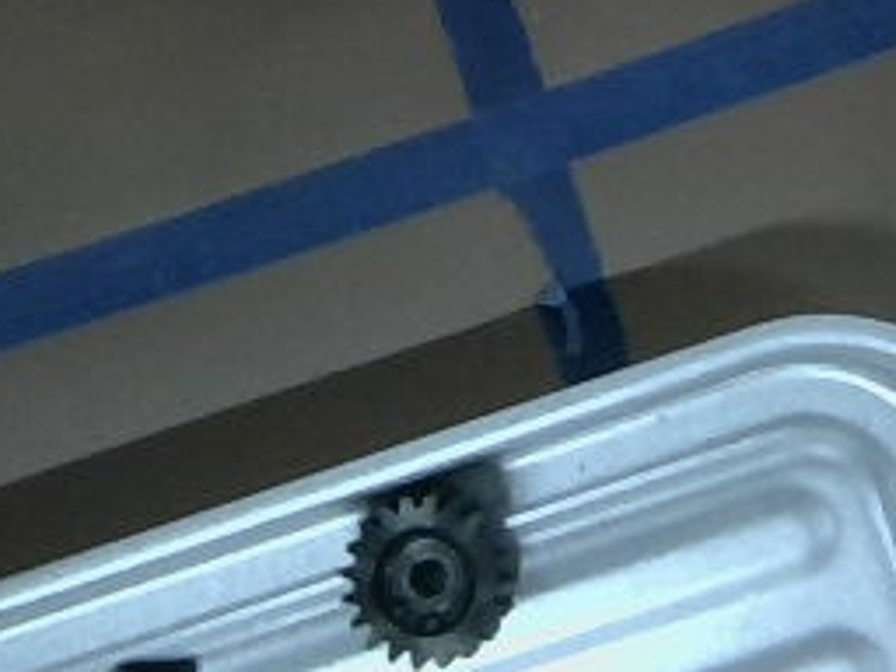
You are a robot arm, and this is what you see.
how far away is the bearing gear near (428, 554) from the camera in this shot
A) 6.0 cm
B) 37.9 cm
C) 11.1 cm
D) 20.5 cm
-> D) 20.5 cm
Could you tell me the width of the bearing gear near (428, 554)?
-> 2.0 cm
